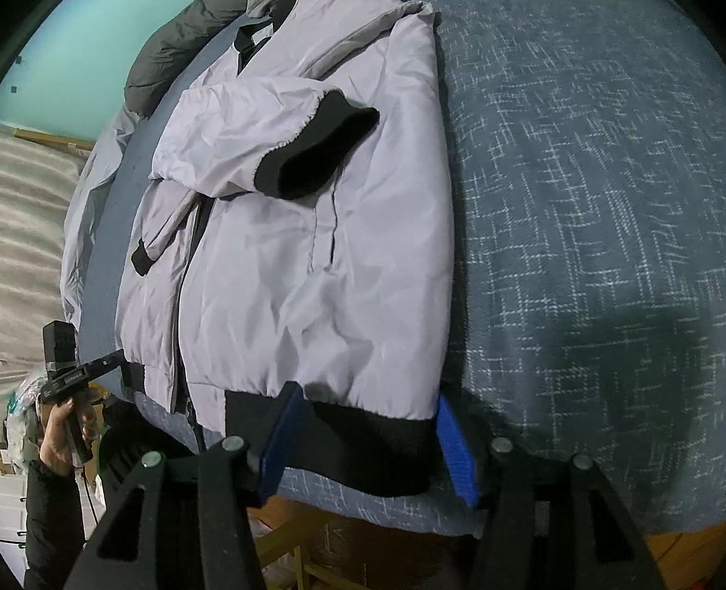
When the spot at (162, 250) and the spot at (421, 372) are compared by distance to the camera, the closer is the spot at (421, 372).
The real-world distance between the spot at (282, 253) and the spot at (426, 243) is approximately eight centimetres.
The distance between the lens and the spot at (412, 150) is thirteen centimetres.
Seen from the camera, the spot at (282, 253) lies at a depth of sixteen centimetres.
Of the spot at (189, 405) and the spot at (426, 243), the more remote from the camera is the spot at (189, 405).
